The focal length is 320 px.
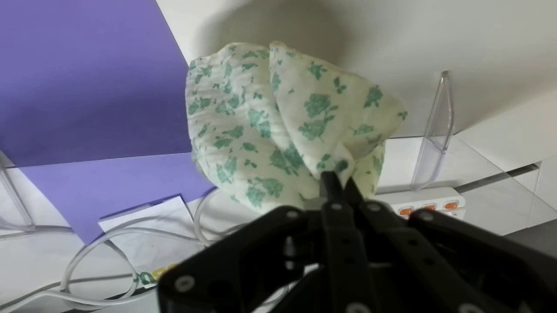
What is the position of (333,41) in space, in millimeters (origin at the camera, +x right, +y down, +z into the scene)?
(70, -150, 413)

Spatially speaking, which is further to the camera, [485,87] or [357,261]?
[485,87]

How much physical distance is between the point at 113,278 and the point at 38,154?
0.820 feet

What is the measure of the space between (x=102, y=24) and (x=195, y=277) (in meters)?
0.37

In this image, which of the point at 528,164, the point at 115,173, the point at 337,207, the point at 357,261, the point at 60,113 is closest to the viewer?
the point at 357,261

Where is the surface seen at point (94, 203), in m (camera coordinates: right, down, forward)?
(-0.268, 0.066, 0.461)

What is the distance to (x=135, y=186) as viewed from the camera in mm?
460

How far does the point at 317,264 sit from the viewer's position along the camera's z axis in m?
0.13

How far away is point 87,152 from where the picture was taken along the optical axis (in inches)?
16.65

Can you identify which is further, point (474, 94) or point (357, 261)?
point (474, 94)

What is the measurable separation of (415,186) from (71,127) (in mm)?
530

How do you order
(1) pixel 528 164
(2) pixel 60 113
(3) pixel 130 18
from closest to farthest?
(3) pixel 130 18 → (2) pixel 60 113 → (1) pixel 528 164

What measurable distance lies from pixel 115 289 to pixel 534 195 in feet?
2.66

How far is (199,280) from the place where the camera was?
0.285 ft

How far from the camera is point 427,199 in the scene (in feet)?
1.80

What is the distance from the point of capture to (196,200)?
19.28 inches

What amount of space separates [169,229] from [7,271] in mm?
252

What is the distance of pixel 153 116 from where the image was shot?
41.6 centimetres

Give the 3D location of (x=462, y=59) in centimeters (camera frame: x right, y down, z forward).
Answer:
(26.2, -14.2, 46.0)

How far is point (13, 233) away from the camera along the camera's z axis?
0.46 metres

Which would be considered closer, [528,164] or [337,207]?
[337,207]

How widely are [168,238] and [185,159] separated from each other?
0.14 meters

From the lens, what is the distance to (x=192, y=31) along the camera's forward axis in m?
0.38
